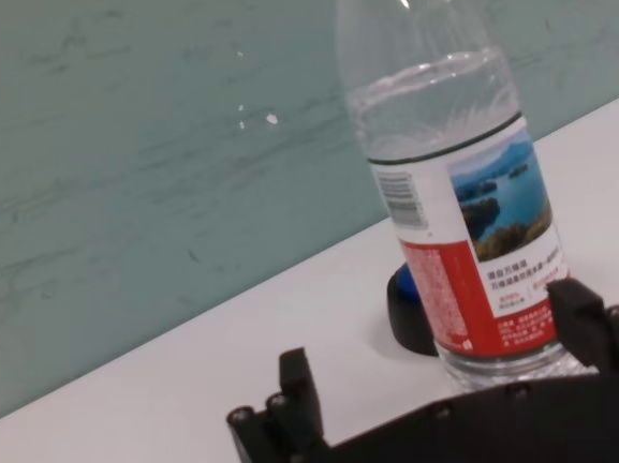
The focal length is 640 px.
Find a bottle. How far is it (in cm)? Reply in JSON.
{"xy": [439, 120], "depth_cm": 23.4}
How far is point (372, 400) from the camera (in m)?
0.33
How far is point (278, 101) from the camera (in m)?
0.53
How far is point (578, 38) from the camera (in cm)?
63.5
